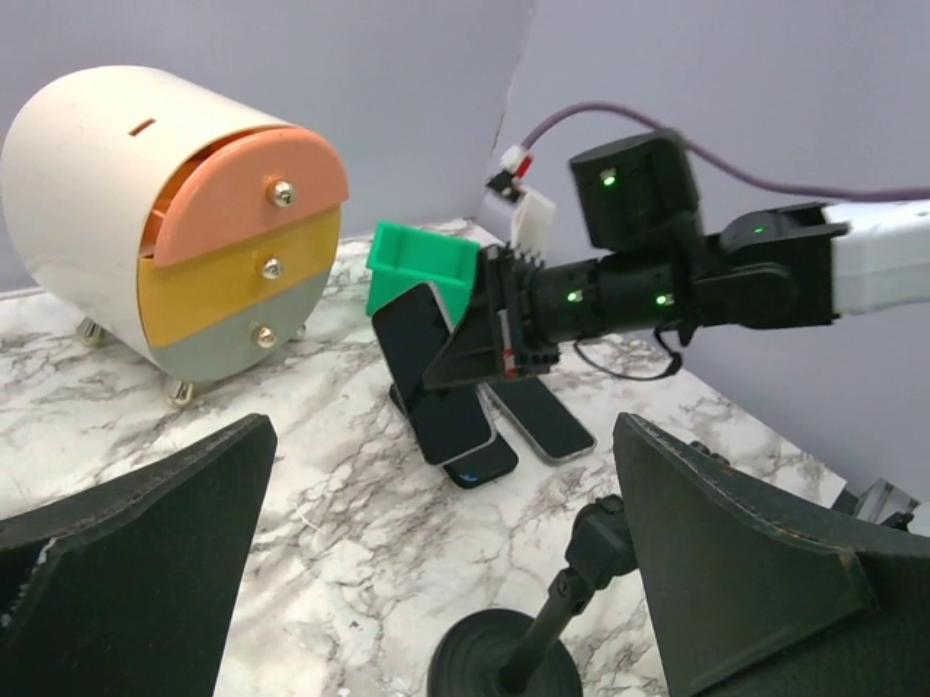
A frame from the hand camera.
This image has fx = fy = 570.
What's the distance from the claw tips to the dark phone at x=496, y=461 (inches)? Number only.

16.9

